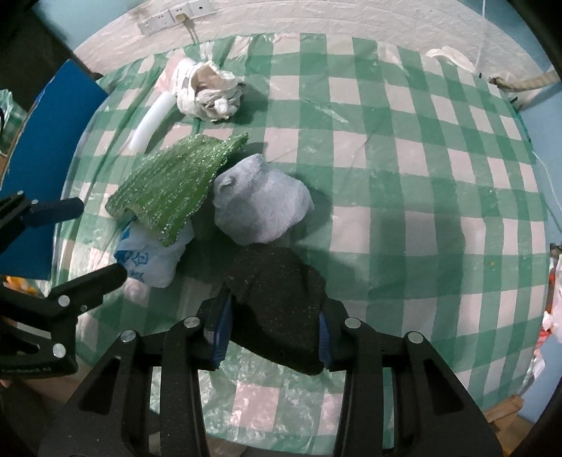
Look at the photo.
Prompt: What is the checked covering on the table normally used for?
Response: Protecting and decorating a table.

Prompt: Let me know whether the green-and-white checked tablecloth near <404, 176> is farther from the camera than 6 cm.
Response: Yes

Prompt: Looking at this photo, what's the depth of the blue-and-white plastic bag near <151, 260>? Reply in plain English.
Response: 12.0 cm.

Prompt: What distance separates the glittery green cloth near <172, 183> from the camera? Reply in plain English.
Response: It's about 12.1 cm away.

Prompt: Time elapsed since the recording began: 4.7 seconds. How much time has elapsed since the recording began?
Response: The elapsed time is 4.7 seconds.

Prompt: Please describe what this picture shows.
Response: A black gripper holds a dark, glittery item over a table with a checked covering, on which several crumpled items lie near a white brick wall.

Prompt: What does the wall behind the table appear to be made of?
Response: The wall appears to be made of white-painted brick.

